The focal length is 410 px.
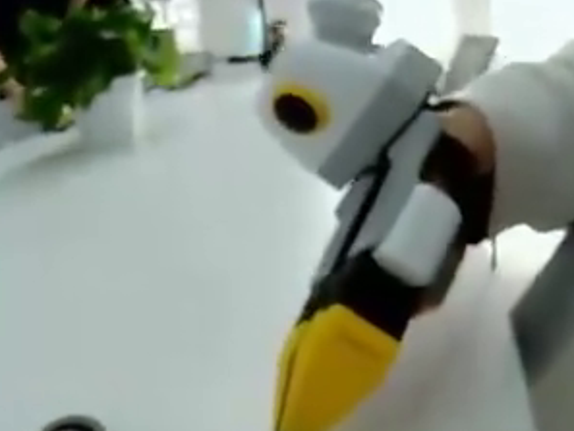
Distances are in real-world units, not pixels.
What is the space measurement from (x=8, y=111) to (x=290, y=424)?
1327 millimetres

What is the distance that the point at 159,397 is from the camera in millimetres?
181

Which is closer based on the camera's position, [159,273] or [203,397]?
[203,397]

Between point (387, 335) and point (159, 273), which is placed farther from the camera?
point (159, 273)

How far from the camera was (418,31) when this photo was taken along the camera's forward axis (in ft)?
14.838

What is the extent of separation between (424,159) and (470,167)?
0.109 ft

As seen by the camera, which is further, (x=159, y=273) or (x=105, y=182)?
(x=105, y=182)

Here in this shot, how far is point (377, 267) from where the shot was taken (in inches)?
5.22

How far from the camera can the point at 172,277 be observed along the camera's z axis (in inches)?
11.14

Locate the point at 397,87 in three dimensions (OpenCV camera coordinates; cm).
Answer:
(4.4, -5.2, 15.6)

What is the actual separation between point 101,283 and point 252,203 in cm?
16.8

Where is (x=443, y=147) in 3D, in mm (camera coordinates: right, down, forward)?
(62, -29, 155)

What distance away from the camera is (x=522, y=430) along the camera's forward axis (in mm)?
147

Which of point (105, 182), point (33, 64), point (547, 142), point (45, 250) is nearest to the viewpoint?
point (547, 142)

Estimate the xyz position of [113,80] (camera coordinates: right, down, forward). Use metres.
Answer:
(-0.308, -0.256, 0.671)

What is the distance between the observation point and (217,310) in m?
0.245

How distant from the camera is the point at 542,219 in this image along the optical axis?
0.641 feet

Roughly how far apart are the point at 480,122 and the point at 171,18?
14.304 ft

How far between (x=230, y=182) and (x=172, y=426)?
12.87 inches

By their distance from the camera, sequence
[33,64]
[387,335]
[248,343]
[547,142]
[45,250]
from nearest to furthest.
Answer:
[387,335] → [547,142] → [248,343] → [45,250] → [33,64]

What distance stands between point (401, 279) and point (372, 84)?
79mm

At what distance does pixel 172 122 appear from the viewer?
871 millimetres

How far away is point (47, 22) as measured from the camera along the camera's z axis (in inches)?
24.35
